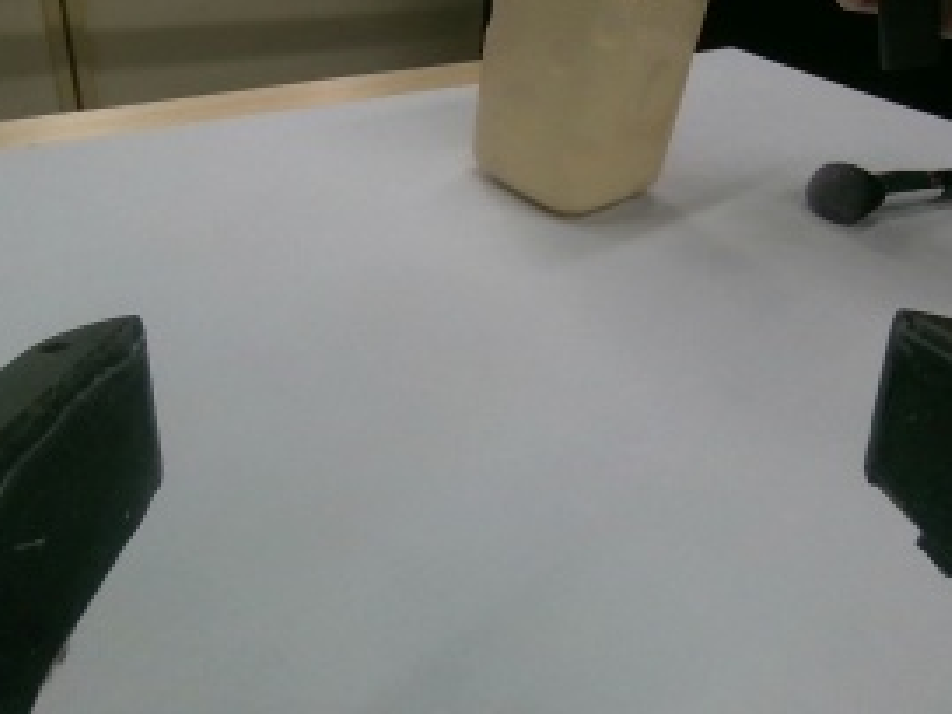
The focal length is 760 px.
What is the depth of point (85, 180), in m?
0.361
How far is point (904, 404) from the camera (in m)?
0.084
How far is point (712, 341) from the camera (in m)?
0.298
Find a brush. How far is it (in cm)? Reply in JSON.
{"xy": [904, 190], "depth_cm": 41.1}
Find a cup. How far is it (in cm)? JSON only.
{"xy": [589, 85], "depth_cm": 33.4}
